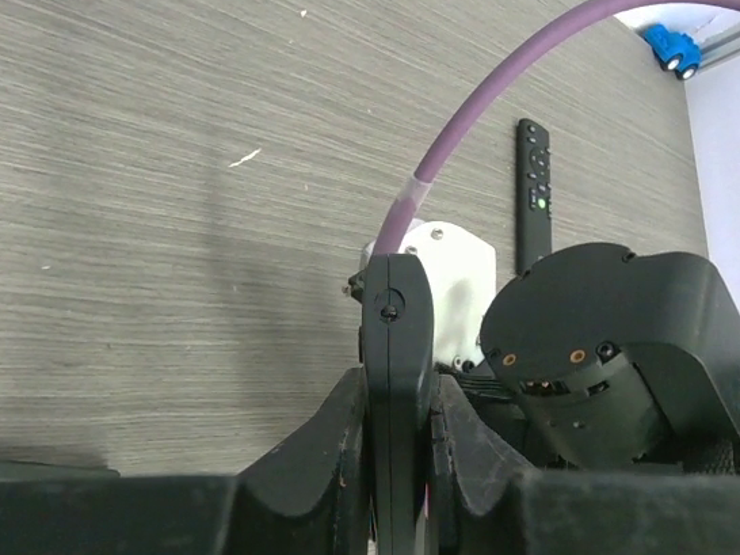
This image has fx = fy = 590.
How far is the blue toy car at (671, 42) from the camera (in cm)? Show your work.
Real size ≈ 8.8 cm
Opposite edges: (658, 23), (693, 75)
Size in the image = √((693 − 658)² + (75 − 23)²) = 63 px
Depth = focal length × real size / size in the image = 590 × 8.8 / 63 = 82.4 cm
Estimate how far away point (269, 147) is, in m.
0.359
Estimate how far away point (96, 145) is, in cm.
29.2
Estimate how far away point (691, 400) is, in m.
0.160
